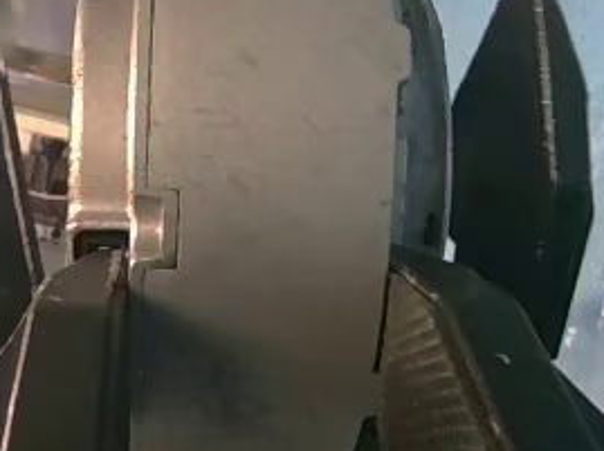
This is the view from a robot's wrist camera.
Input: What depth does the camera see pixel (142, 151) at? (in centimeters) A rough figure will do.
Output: 9 cm
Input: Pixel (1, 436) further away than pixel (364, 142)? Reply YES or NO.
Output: NO
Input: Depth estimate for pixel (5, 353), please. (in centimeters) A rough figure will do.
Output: 7 cm
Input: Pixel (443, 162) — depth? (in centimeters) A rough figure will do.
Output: 11 cm
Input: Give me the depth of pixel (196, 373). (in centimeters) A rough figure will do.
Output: 9 cm
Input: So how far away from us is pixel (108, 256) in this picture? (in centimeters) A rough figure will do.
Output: 9 cm
